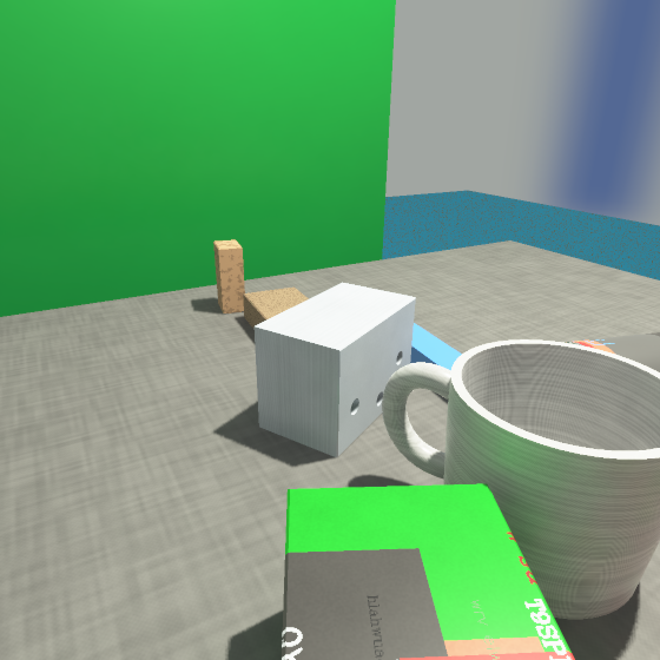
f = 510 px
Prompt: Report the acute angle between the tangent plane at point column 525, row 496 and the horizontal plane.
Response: Around 87 degrees.

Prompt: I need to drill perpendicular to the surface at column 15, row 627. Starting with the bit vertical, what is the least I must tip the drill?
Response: Around 0 degrees.

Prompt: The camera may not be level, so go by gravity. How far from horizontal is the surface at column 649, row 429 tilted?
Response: Around 87 degrees.

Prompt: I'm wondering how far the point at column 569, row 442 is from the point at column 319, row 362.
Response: Around 10.6cm.

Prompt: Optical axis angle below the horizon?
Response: Around 23 degrees.

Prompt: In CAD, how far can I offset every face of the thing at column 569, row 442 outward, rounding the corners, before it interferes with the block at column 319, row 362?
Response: Around 2.0cm.

